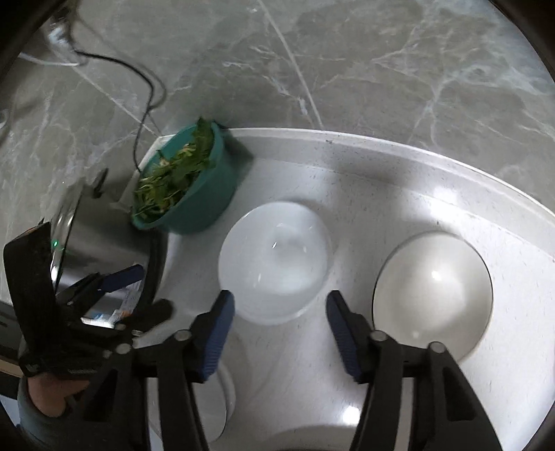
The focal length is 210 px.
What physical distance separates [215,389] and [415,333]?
261 millimetres

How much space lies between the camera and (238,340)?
247mm

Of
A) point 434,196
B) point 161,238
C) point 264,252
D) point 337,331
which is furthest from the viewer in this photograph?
point 161,238

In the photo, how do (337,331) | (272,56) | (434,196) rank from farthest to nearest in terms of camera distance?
(434,196) → (272,56) → (337,331)

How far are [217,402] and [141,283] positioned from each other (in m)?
0.222

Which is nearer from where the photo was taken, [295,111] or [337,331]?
[337,331]

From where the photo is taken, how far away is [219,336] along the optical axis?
0.085 meters

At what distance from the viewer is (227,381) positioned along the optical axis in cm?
23.2

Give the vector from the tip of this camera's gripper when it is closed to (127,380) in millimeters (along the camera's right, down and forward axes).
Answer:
(-51, 10, -84)

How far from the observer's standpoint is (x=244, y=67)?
0.541 ft

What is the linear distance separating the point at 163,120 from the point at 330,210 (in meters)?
0.388

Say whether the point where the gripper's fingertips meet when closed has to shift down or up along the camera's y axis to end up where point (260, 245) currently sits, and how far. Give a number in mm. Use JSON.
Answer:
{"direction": "up", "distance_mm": 29}

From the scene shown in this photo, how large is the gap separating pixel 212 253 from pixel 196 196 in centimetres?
9.2

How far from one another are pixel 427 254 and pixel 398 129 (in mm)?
119

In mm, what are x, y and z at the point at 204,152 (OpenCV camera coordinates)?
(-100, -119, 261)

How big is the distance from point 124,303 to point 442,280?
0.449 m

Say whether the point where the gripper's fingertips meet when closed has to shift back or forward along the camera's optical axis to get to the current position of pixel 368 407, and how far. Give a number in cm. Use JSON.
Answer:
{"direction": "back", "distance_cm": 8.8}

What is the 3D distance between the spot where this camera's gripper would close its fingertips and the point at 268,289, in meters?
0.127

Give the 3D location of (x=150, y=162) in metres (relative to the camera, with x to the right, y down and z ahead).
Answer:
(-0.258, -0.157, 0.355)

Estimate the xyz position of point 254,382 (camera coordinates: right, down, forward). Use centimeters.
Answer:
(-2.8, 17.6, 21.9)

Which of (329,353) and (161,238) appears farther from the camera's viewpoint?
(161,238)

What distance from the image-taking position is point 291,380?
20.4 centimetres

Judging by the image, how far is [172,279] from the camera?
330mm

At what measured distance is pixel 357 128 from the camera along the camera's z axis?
0.623ft

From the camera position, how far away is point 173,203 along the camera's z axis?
11.59 inches

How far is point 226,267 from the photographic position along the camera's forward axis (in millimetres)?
224

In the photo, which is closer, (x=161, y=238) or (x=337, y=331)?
(x=337, y=331)
